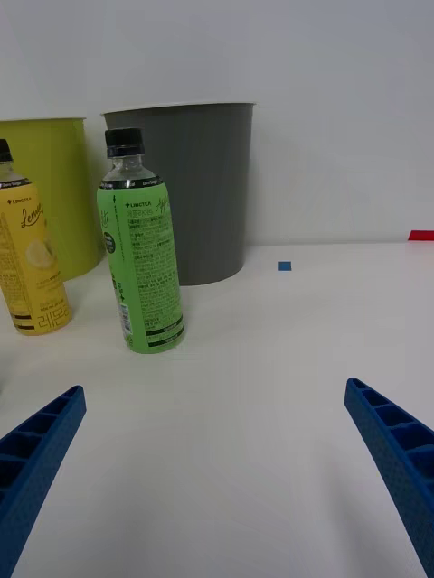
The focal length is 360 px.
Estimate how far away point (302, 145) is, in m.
0.579
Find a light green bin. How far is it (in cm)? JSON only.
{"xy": [56, 181], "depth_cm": 48.6}
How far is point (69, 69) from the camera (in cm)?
55.0
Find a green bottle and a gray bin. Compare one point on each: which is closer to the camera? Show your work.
Green bottle: pixel (141, 245), depth ~ 30.8 cm
Gray bin: pixel (196, 185), depth ~ 43.7 cm
Comparison: 30.8 < 43.7
Answer: green bottle
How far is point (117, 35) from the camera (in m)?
0.528
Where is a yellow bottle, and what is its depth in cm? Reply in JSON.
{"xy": [29, 257], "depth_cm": 36.7}
